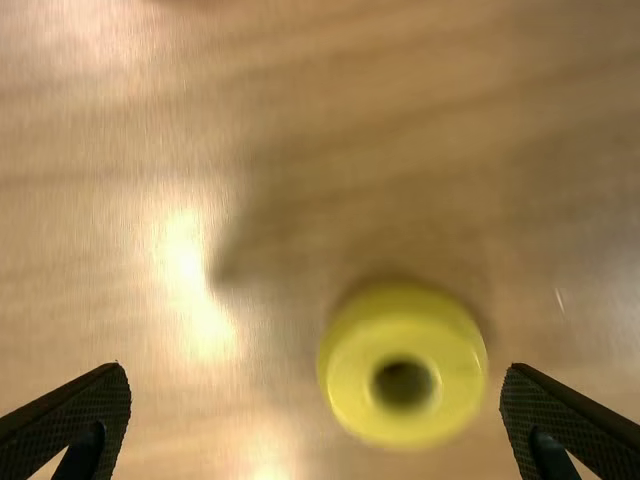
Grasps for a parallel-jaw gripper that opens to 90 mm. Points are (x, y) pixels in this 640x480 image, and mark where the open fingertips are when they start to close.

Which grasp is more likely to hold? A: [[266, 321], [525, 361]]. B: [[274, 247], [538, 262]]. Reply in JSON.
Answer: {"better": "A", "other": "misses"}

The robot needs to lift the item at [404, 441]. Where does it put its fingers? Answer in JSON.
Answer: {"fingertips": [[289, 371], [511, 331]]}

